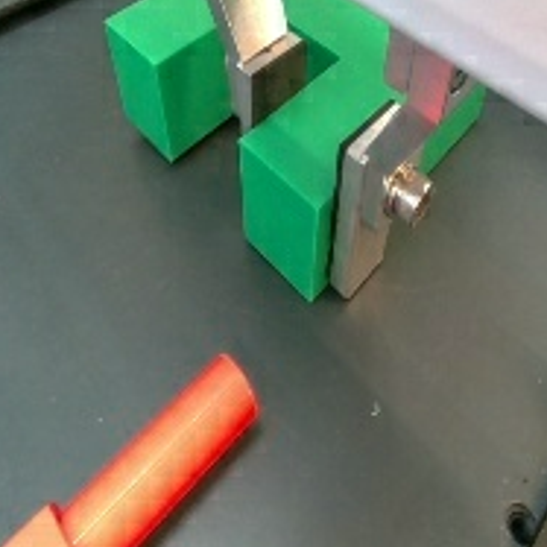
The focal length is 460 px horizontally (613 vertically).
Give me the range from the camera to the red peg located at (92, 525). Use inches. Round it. 4 in
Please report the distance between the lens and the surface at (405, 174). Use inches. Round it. 5 in
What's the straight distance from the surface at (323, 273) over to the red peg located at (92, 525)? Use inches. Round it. 3 in
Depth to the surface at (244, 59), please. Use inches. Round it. 5 in
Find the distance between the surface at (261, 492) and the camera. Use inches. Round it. 4 in
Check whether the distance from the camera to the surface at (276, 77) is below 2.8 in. no
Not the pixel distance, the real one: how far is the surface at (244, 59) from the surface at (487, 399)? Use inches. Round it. 4 in
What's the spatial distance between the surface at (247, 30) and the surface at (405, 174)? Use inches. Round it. 2 in
